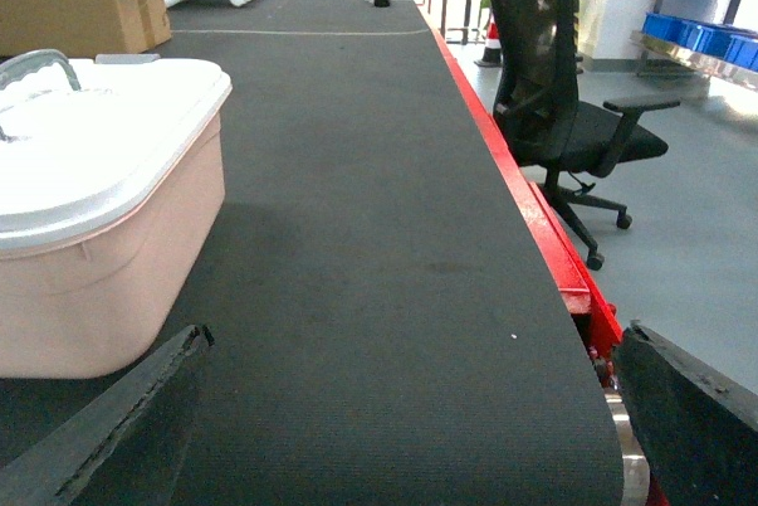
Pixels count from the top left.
After going 20 centimetres forward, am I still short of the box near <86, 277>?
nope
Figure out whether the box near <86, 277> lies left or right of the hand.
left
